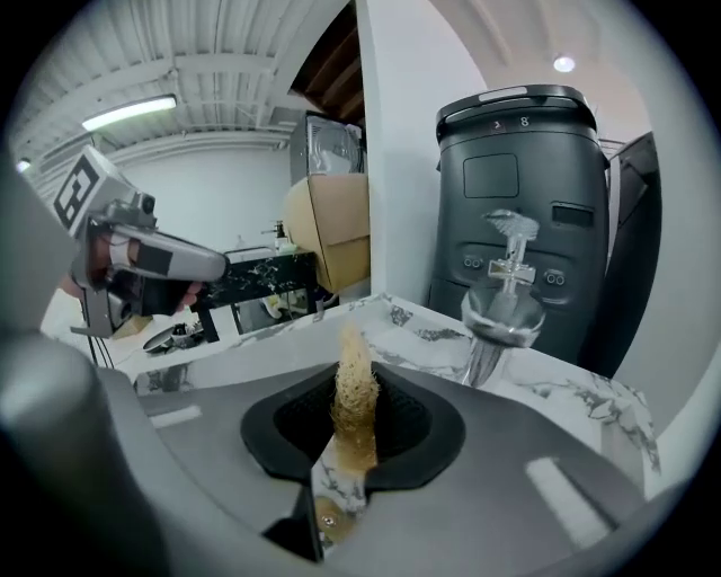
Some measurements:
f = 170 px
Q: For the point at (374, 204) and the point at (341, 132), whose distance to the camera is larger?
A: the point at (341, 132)
Q: Distance from camera to the point at (251, 168) minus distance to the point at (421, 363): what is it?
A: 80.1 in
Q: i need the depth for the point at (363, 171)
A: 57.9 in
Q: Which object has the greater depth, the point at (359, 234) or the point at (274, 354)?
A: the point at (359, 234)
